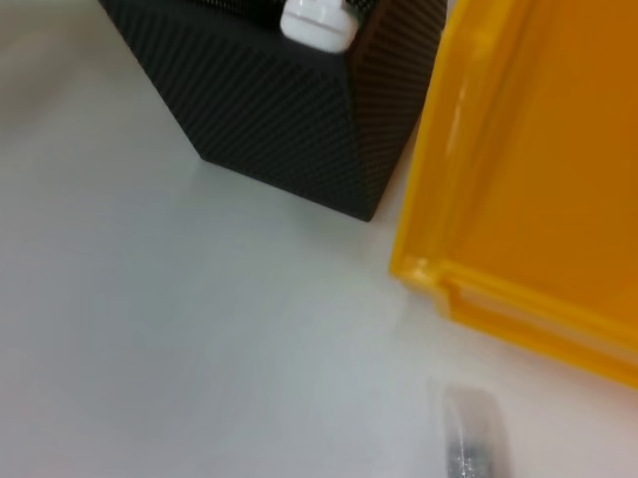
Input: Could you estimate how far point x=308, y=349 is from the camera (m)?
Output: 0.247 m
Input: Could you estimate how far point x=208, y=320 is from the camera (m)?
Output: 0.255 m
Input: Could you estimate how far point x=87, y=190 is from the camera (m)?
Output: 0.277 m
